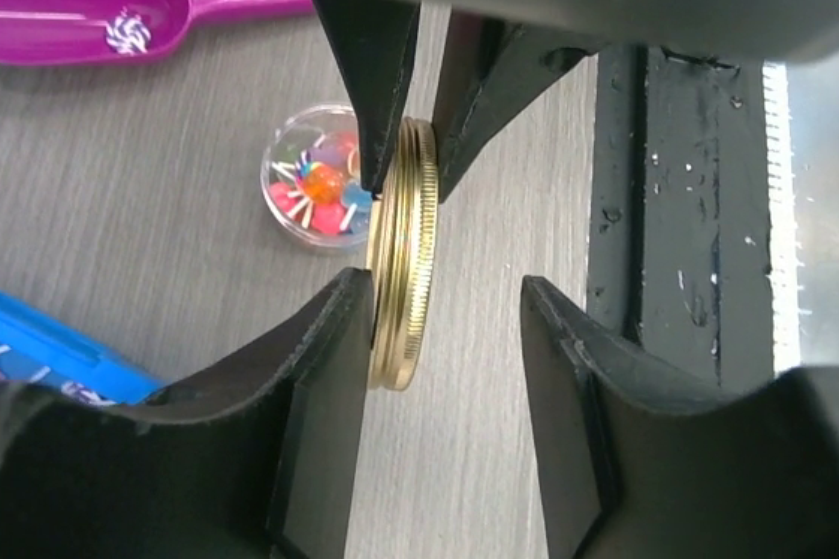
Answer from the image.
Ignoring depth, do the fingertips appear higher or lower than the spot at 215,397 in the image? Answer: Higher
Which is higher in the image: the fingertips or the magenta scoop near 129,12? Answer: The magenta scoop near 129,12
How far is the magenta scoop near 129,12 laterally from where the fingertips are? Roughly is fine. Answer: Left by 20 cm
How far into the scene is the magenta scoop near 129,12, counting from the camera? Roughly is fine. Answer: 37 cm
